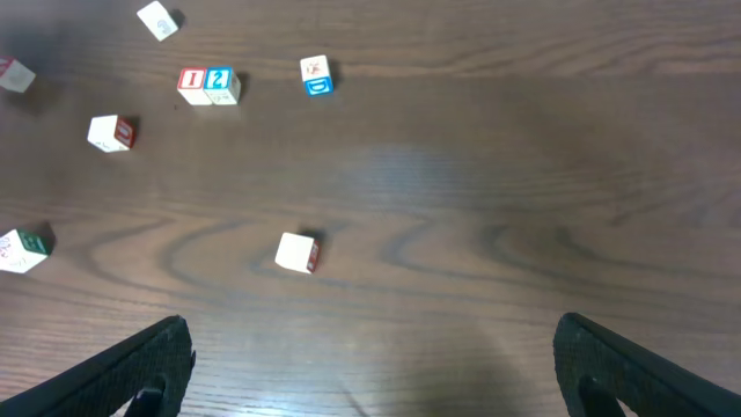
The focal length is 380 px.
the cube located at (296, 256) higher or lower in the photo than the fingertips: higher
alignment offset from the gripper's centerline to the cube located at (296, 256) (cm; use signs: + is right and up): [-7, -12]
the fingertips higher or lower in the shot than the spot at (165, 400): higher
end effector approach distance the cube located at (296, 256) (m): 0.23
